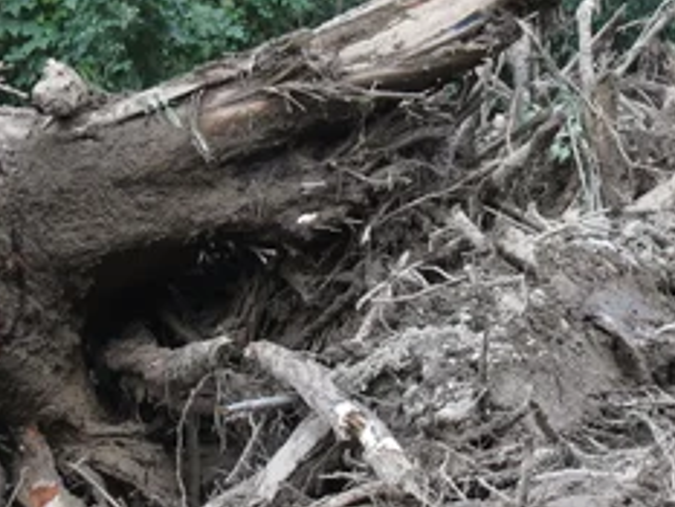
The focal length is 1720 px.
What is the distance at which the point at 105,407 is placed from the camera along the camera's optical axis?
495cm

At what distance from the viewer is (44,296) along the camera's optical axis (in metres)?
4.64

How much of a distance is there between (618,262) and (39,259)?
1.52 meters

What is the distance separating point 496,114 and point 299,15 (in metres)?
3.18

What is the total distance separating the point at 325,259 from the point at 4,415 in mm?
1000

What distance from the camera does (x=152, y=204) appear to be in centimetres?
462

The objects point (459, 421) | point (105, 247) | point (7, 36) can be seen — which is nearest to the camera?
point (459, 421)

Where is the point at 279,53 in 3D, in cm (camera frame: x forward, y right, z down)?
(462, -16, -54)

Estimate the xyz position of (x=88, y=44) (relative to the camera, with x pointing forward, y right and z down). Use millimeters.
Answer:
(7921, -1143, -957)

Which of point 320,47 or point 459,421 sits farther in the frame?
point 320,47

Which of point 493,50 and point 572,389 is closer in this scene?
point 572,389

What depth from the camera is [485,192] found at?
16.5ft

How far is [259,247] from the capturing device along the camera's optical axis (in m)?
4.89

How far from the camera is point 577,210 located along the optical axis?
5.17 m

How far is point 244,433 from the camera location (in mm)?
4543

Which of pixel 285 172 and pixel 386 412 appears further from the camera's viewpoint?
pixel 285 172

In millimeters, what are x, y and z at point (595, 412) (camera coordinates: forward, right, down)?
(3916, 588, 363)

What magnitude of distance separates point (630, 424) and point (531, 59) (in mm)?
2317

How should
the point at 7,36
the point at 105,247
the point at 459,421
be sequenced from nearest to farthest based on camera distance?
1. the point at 459,421
2. the point at 105,247
3. the point at 7,36

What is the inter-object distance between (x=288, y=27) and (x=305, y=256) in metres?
4.28

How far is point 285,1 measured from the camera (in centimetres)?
881

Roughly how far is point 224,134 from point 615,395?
1311 millimetres

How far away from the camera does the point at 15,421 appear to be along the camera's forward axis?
15.3ft
